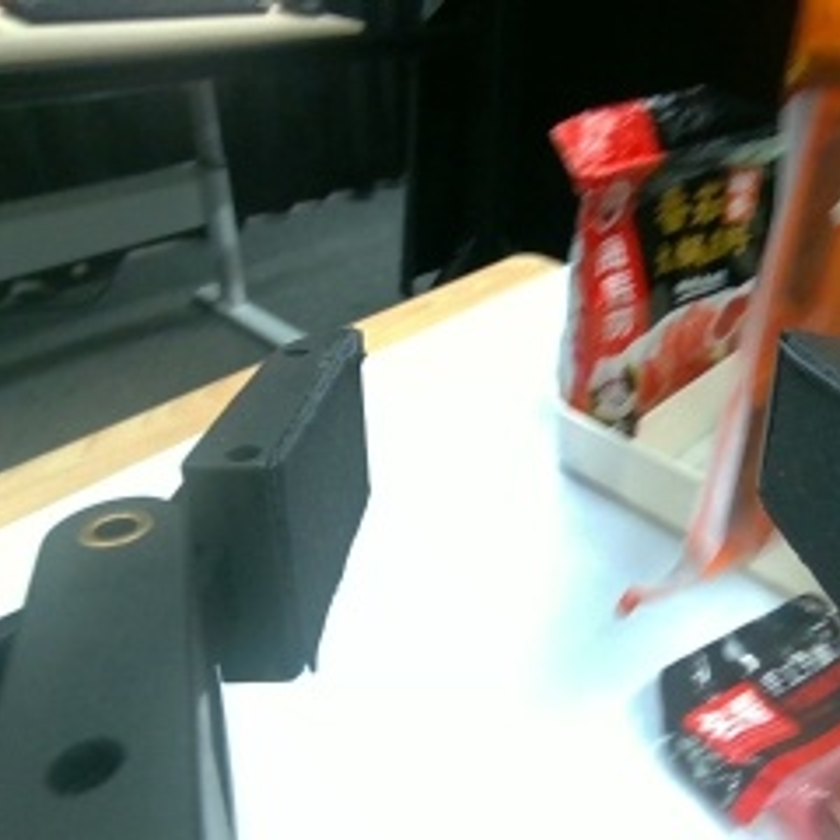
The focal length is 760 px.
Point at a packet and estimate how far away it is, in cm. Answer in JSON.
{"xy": [663, 155], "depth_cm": 38.3}
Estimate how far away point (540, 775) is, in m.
0.311
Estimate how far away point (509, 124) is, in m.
1.539
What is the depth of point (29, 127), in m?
1.809
